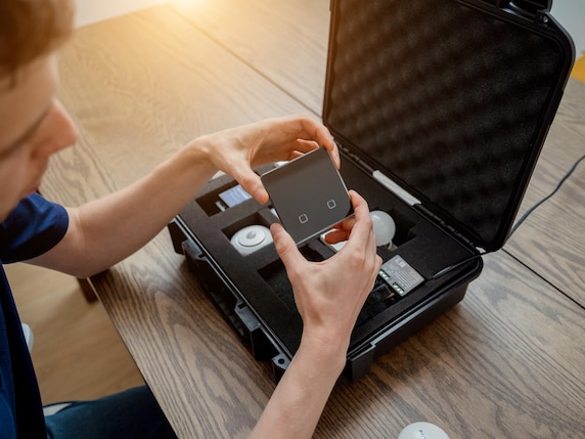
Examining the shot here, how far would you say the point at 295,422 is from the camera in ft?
1.97

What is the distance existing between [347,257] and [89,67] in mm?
1039

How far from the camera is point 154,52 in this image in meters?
1.41

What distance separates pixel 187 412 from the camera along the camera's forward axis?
2.24ft

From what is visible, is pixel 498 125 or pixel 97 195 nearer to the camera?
pixel 498 125

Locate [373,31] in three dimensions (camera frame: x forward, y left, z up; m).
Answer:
(0.84, -0.13, 0.30)

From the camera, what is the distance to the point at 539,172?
102 centimetres

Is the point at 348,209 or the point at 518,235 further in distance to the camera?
the point at 518,235

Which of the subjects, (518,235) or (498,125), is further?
(518,235)

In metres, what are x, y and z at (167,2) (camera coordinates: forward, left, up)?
(1.65, 0.40, 0.68)

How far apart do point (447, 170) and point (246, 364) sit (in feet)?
1.40

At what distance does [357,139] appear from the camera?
97 cm

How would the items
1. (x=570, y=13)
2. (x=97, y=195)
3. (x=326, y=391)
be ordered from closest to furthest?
(x=326, y=391)
(x=97, y=195)
(x=570, y=13)

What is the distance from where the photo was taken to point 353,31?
87 centimetres

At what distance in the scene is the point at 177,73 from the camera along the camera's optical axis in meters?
1.34

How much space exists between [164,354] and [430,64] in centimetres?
57

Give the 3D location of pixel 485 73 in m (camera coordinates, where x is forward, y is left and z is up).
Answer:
(0.70, -0.26, 0.20)

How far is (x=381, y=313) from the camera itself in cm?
72

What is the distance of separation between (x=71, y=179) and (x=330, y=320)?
0.67 m

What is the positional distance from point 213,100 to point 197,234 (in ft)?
1.70

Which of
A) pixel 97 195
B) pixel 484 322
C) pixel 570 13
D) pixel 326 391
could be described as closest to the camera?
pixel 326 391

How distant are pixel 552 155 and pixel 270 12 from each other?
0.93 meters

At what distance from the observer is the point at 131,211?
0.84 metres
